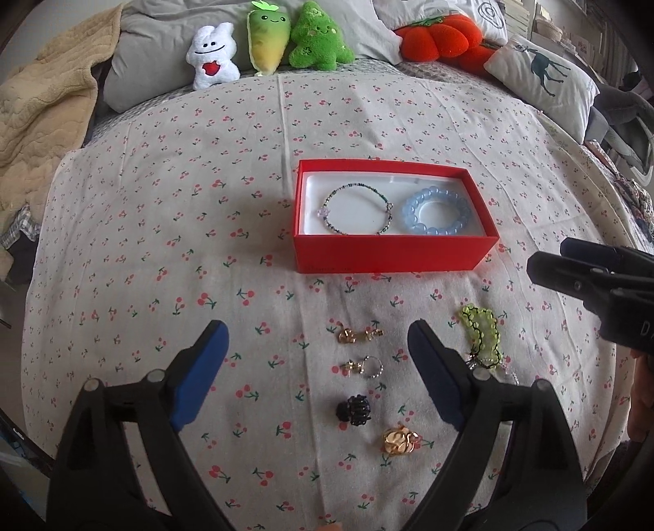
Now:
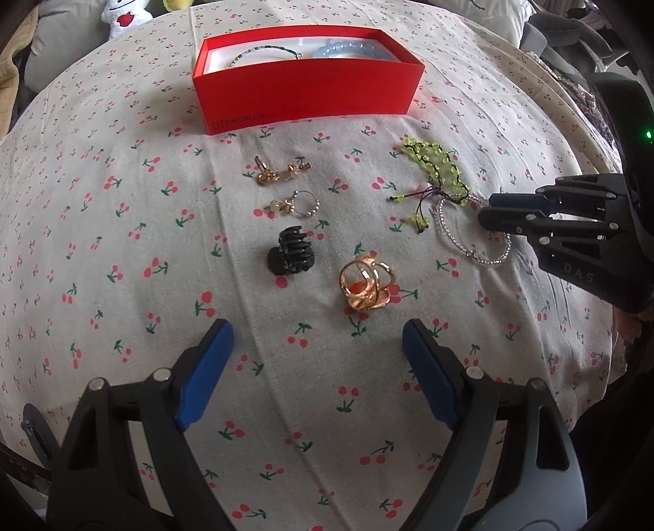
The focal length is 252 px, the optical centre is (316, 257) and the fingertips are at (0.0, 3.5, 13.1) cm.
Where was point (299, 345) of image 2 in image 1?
[345, 468]
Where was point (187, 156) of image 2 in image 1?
[279, 299]
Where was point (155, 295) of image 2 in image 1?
[245, 412]
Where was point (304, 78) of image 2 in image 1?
[392, 249]
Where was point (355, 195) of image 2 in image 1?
[411, 366]
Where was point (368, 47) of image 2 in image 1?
[453, 195]
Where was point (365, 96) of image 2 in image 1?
[440, 260]
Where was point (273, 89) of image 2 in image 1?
[363, 254]
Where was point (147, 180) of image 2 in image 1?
[242, 313]
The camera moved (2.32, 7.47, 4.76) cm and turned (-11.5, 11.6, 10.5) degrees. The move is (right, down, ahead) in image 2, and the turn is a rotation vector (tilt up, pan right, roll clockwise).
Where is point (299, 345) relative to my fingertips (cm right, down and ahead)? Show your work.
Match in image 1: (345, 468)
Lens distortion: too large to triangulate
Estimated depth ≈ 11.5 cm
Right of the camera ≈ -0.8 cm
Down from the camera ≈ 4.2 cm
Offset = (right, down, depth) − fingertips = (-0.8, 4.2, 11.5) − (0.0, 3.5, 13.1) = (-0.8, 0.7, -1.6) cm
Is that point where the fingertips would close? yes
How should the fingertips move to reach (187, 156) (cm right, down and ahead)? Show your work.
Match in image 1: (279, 299)
Lens distortion: too large to triangulate
Estimated depth ≈ 15.4 cm
Right of the camera ≈ -9.3 cm
Down from the camera ≈ -7.2 cm
Offset = (right, down, depth) − fingertips = (-9.3, -7.2, 15.4) − (0.0, 3.5, 13.1) = (-9.3, -10.7, 2.3) cm
Is that point where the fingertips would close? no
